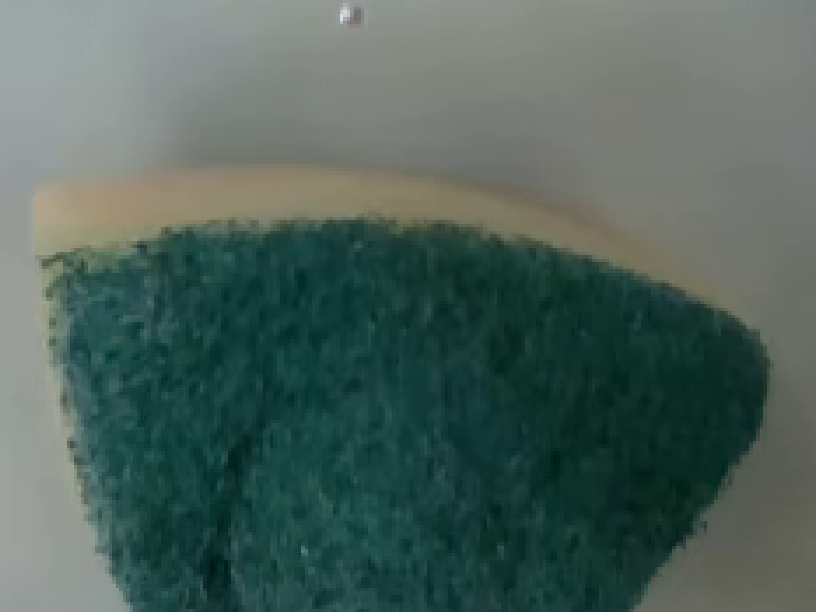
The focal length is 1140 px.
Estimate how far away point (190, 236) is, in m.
0.093
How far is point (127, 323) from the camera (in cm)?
9.2
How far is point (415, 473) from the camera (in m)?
0.092
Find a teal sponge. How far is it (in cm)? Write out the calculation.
Position in the image: (415, 414)
Edge pixels: (85, 498), (712, 498)
Span in pixels = 712 - 85 = 627 px
True span: about 5.4 cm
Distance = focal length * true span / span in pixels = 1140 * 5.4 / 627 = 9.8 cm
